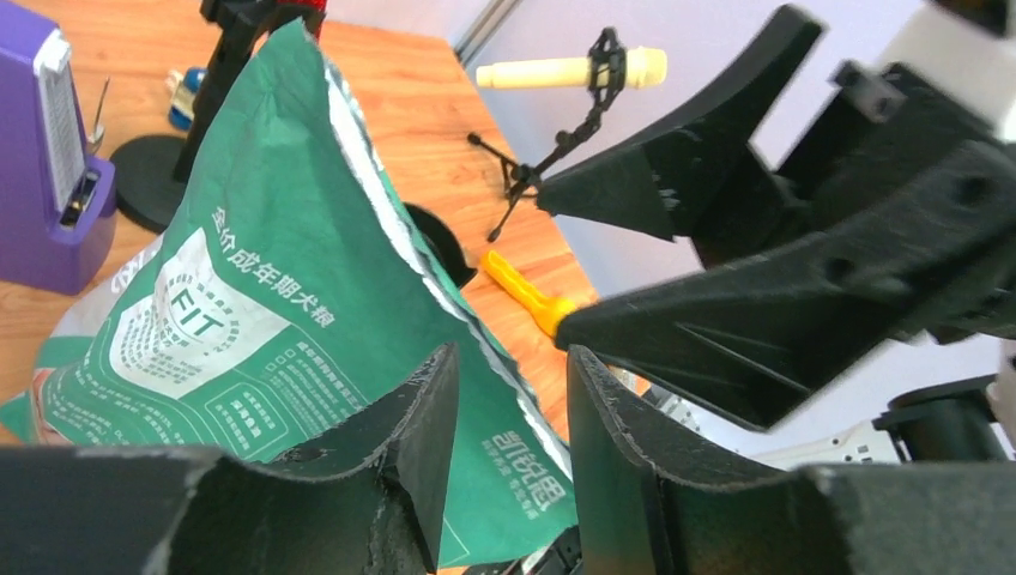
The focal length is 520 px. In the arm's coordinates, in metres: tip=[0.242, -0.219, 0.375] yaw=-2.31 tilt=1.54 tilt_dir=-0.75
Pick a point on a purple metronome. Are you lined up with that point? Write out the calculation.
Purple metronome: at (58, 210)
Spot straight below the gripper: (208, 548)
Error right in the picture ≈ -0.174 m
Error up in the picture ≈ 0.174 m
Picture right, in the arm's axes = (cos(yaw), sin(yaw)) = (cos(-2.31), sin(-2.31)) = (-0.674, -0.739)
Picture up, in the arm's axes = (-sin(yaw), cos(yaw)) = (0.739, -0.674)
Move = error right × picture right + error up × picture up = -0.174 × (-0.674, -0.739) + 0.174 × (0.739, -0.674) = (0.246, 0.011) m
Target = tip + move = (0.242, -0.219) + (0.246, 0.011) = (0.488, -0.208) m
Distance to move = √(0.246² + 0.011²) = 0.246 m
Lined up (within 0.02 m)? 0.246 ≥ 0.02, so no
